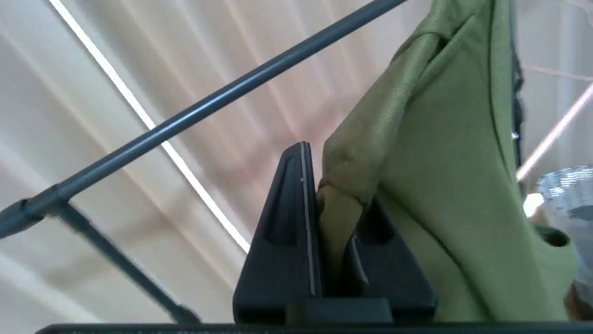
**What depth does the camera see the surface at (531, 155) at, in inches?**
Roughly 41.7 inches from the viewpoint.

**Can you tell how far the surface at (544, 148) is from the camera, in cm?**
Roughly 106.9 centimetres.

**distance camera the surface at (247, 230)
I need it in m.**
Its depth is about 0.802 metres.

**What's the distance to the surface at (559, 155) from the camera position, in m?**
I'd say 1.116 metres.

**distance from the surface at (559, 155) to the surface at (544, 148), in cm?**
roughly 10.8 centimetres

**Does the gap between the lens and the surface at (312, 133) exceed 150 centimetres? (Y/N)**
N.

